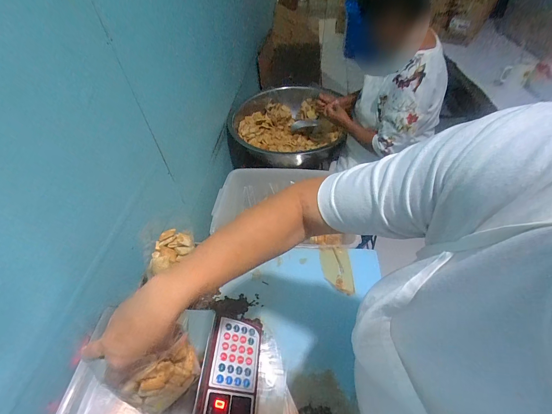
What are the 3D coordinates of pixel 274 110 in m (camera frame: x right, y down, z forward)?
(-0.006, -0.529, 1.506)

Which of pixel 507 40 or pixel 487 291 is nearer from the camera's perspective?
pixel 487 291

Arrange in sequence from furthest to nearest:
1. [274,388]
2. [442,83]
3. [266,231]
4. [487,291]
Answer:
[442,83] → [274,388] → [266,231] → [487,291]

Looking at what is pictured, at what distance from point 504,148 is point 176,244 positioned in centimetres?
56.6

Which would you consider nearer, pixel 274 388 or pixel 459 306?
pixel 459 306

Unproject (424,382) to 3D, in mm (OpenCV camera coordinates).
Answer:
(125, 148, 233)

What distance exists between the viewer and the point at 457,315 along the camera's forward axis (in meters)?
0.22

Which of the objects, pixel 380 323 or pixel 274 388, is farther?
pixel 274 388

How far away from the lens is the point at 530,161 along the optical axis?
187 mm

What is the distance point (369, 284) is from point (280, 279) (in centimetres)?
21.3

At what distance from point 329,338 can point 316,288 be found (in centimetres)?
11.6

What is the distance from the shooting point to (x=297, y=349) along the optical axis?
1.878ft

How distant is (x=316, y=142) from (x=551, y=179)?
124.6 centimetres

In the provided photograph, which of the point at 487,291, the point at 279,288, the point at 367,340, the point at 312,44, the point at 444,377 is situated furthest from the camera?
the point at 312,44

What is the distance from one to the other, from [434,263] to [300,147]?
1233 mm

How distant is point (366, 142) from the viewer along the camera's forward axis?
109.5 centimetres

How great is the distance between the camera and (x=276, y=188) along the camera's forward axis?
0.99m

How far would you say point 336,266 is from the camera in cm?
67.4

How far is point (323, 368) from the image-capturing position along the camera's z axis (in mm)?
553

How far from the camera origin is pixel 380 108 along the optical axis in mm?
944

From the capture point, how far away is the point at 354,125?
105.9 centimetres

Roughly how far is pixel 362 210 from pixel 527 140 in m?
0.14

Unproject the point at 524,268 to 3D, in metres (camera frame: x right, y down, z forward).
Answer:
(0.162, 0.040, 0.180)
